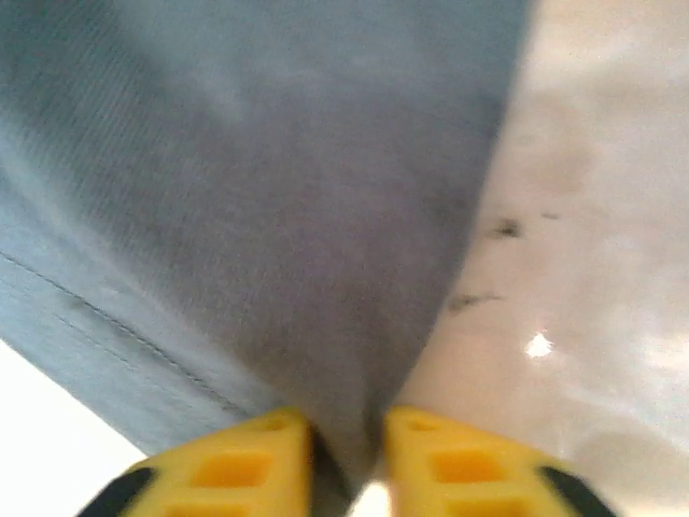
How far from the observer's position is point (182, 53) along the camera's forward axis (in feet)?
0.244

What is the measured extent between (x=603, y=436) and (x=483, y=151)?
6.0 cm

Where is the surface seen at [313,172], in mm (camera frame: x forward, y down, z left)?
(76, -16, 6)

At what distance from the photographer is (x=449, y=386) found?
8.4cm

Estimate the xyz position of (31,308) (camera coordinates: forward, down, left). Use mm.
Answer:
(95, 10, 71)

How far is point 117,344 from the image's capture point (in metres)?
0.094

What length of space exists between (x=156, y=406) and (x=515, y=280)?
0.081m

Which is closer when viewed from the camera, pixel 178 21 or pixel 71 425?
pixel 178 21

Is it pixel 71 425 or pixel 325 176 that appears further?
pixel 71 425

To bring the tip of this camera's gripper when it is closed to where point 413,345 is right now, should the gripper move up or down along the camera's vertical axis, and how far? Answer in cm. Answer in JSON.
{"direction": "up", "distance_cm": 2.0}

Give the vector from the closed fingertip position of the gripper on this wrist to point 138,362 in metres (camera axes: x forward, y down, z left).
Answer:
(0.000, -0.013, 0.046)

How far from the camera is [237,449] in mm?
71

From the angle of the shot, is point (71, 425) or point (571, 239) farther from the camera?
point (71, 425)

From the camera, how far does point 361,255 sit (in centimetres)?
7.8

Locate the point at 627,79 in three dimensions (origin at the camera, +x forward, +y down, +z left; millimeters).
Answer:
(65, -29, -44)

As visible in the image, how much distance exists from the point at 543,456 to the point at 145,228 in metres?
0.081

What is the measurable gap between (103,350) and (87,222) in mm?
31

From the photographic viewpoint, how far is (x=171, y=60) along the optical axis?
0.246 ft

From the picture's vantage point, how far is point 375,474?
9.0 centimetres

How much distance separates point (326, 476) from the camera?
8.9 cm

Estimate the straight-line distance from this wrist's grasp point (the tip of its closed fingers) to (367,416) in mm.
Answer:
9

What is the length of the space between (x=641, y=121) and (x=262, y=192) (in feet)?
0.210

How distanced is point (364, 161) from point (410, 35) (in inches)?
0.83

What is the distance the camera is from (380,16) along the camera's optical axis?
6.8 centimetres

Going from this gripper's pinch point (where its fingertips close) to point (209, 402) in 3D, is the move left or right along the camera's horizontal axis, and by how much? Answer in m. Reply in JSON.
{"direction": "left", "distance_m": 0.030}
